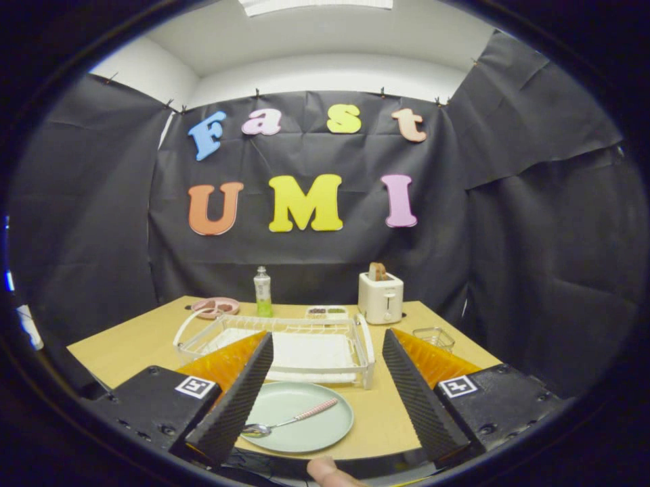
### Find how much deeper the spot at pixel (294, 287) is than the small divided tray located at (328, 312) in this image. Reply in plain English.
Something like 23.7 cm.

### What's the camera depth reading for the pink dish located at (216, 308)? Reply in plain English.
The camera is 76.3 cm from the pink dish located at (216, 308).

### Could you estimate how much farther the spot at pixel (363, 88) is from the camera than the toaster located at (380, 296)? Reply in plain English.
37.3 cm, approximately.

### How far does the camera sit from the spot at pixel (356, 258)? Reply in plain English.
I'd estimate 101.4 cm.

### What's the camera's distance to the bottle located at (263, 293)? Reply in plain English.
74.8 cm from the camera.

